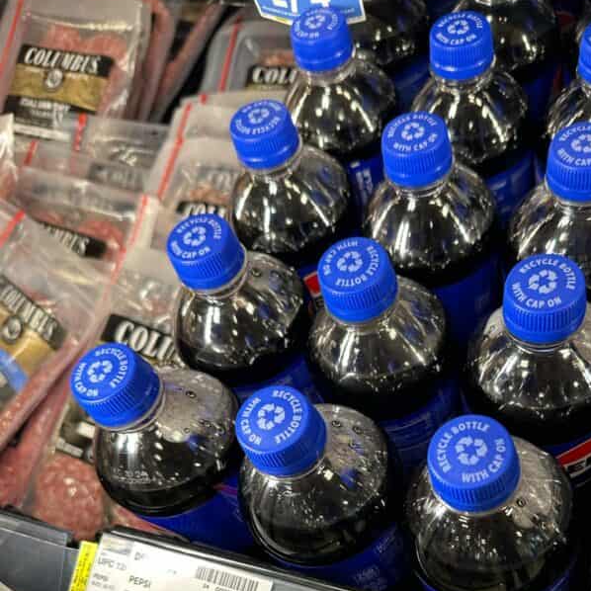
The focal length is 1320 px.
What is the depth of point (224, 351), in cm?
53.9
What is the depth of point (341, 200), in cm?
57.9
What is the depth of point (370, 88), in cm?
59.8
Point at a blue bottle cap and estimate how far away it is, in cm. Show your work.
Position in the image: (472, 464)
Opposite edges: (460, 418), (486, 510)
Span in the image = √((486 − 460)² + (510 − 418)²) = 96 px
True span ≈ 3.1 cm
Distance from the camera = focal length × true span / span in the image = 1320 × 3.1 / 96 = 42.6 cm
